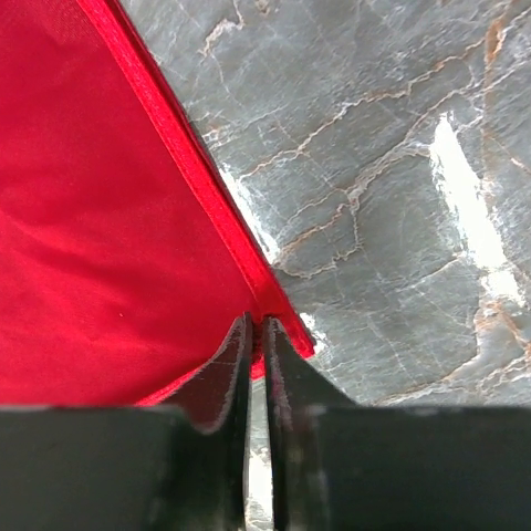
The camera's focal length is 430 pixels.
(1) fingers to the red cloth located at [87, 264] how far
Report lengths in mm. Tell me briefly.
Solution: Roughly 74 millimeters.
